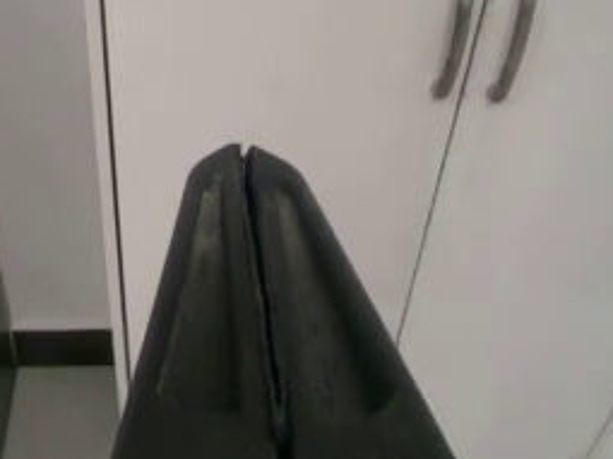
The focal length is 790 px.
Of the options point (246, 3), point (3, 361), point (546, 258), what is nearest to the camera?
point (246, 3)

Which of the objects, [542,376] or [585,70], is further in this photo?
[542,376]

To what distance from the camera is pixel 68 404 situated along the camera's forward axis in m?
0.983

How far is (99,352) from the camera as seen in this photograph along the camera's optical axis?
3.389ft

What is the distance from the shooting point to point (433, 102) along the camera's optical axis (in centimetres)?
54.9

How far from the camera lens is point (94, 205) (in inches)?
34.70

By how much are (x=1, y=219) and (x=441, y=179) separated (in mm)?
526

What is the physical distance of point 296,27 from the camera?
0.496 m

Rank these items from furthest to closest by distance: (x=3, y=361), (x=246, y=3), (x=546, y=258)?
(x=3, y=361) > (x=546, y=258) > (x=246, y=3)

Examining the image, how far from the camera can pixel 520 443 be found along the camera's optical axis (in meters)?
0.851

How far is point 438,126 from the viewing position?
0.564 metres

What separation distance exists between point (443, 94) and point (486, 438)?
16.83 inches

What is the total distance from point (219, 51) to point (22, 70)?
35.6 cm

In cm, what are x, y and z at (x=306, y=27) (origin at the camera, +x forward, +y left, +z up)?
(49.7, 0.2, 12.5)

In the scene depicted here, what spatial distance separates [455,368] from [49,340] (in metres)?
0.534

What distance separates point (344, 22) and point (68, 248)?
543 millimetres

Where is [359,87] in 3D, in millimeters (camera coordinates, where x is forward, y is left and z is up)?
(532, -31, 93)

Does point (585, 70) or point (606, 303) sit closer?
point (585, 70)

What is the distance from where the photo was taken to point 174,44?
0.489 metres

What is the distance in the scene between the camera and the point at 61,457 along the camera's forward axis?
3.086 ft

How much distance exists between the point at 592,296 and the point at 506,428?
0.194 meters

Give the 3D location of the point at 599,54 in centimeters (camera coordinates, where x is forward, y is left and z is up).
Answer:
(54.3, -18.2, 11.2)

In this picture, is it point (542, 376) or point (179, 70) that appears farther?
point (542, 376)
